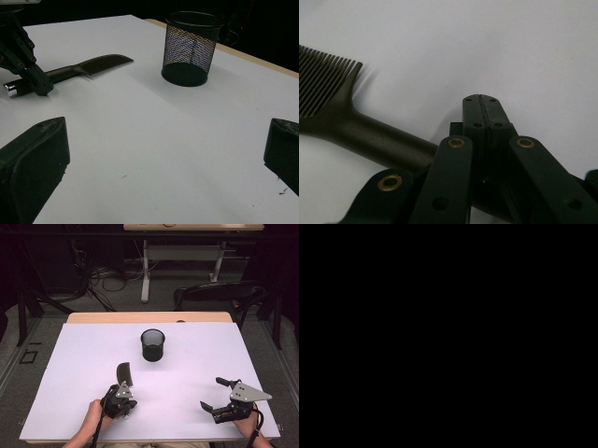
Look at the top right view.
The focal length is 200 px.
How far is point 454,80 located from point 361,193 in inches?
3.25

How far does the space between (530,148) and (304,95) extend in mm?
110

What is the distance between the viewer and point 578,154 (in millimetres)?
104

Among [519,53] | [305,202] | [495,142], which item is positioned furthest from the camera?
[519,53]

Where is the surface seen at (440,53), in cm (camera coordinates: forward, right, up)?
(12.8, -0.5, 3.7)

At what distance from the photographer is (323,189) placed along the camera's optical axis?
0.106m

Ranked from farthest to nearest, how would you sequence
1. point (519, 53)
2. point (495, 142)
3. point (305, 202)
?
point (519, 53)
point (305, 202)
point (495, 142)

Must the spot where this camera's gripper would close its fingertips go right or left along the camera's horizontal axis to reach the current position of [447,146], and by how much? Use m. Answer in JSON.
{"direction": "left", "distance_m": 0.020}

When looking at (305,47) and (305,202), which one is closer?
(305,202)

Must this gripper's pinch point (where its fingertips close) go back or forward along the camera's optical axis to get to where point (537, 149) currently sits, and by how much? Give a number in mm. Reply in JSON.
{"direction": "back", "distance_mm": 42}

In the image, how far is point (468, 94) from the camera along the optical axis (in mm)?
118

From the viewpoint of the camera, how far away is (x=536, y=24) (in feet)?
0.433

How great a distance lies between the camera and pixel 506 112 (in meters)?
0.114

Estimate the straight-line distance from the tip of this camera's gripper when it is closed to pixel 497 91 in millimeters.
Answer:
19

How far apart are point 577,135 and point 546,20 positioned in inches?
3.16

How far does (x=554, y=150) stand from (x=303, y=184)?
131 mm

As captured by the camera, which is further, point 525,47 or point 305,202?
point 525,47

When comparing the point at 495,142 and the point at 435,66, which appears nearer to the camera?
the point at 495,142

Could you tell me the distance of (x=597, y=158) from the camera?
103 millimetres

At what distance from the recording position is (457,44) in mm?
130

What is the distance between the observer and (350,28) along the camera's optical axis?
0.451 ft

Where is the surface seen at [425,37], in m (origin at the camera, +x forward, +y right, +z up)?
(0.133, -0.015, 0.049)

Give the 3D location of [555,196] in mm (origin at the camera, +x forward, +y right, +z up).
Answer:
(47, 26, -21)

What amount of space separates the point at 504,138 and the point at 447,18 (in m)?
0.098

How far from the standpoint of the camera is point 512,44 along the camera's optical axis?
0.128m

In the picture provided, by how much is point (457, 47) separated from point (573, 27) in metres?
0.080

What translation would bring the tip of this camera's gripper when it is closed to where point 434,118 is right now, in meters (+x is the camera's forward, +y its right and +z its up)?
(0.005, -0.027, -0.001)
